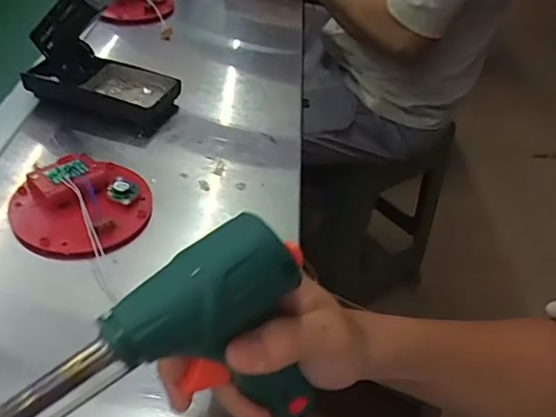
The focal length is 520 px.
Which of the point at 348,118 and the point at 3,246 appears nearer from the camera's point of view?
the point at 3,246

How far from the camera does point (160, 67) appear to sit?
125.4cm

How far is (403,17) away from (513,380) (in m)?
0.571

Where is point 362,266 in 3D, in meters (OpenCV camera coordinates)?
(0.233, 0.173, 1.523)

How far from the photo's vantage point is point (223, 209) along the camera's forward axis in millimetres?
464

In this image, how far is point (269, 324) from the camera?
0.239 m

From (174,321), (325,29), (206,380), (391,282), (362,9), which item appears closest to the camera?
(174,321)

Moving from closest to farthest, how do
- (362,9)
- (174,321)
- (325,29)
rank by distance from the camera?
(174,321), (362,9), (325,29)

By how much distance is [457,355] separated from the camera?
1.154ft

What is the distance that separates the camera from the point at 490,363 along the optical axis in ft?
1.208

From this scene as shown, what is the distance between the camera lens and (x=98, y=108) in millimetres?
559

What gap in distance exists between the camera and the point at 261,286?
0.719ft

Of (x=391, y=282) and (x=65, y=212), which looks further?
(x=391, y=282)

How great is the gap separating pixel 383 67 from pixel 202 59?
0.487 metres

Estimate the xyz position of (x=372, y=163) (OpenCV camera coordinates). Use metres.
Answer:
(0.171, -0.081, 1.020)

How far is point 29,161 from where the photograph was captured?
0.486 m

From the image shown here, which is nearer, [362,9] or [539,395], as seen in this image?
[539,395]

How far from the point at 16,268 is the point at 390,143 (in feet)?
2.465

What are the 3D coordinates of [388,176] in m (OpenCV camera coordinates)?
(0.214, -0.059, 1.095)

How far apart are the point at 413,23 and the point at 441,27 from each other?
1.61 inches

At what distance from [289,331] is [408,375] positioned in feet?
0.432

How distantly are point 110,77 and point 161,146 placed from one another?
126 mm

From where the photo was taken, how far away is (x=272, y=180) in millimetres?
504
